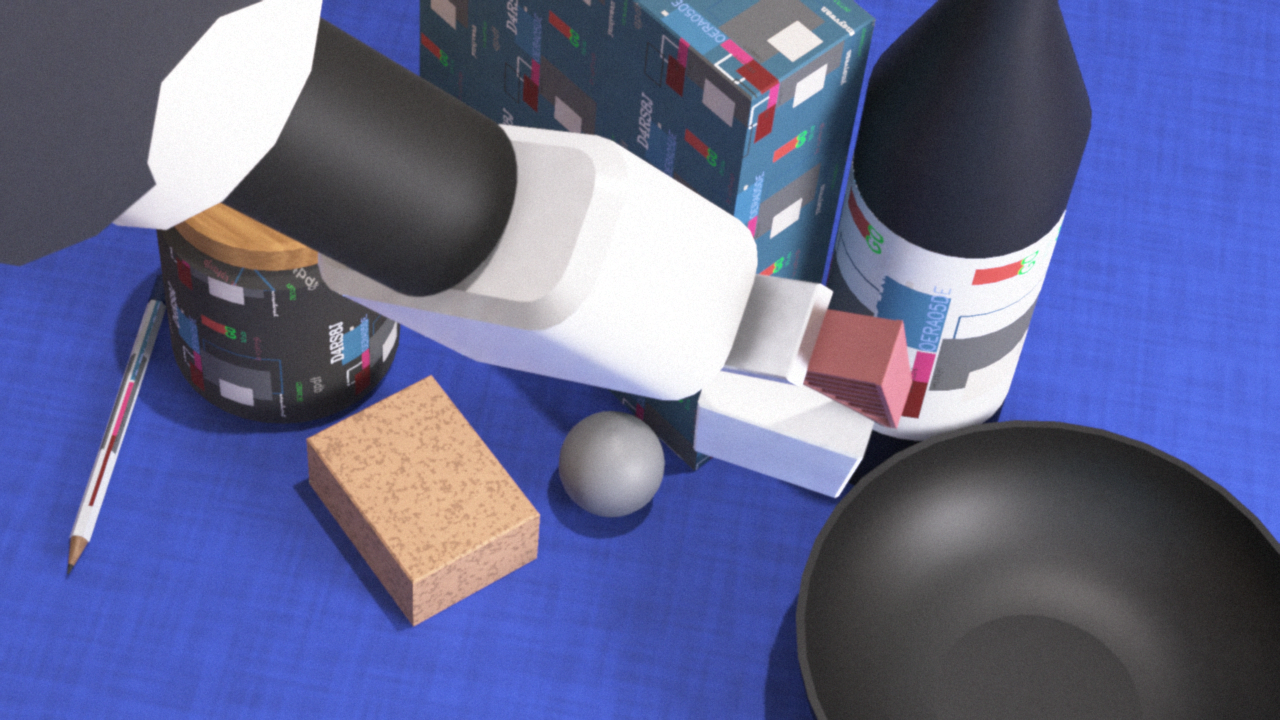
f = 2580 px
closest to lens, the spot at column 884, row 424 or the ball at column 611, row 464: spot at column 884, row 424
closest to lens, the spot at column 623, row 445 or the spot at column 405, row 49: spot at column 623, row 445
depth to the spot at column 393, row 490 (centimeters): 94.3
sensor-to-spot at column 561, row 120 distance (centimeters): 92.4
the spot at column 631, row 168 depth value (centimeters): 55.4
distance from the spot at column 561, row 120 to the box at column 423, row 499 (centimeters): 14.7
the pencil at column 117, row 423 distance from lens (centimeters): 98.2
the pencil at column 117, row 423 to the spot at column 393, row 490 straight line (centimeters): 11.8
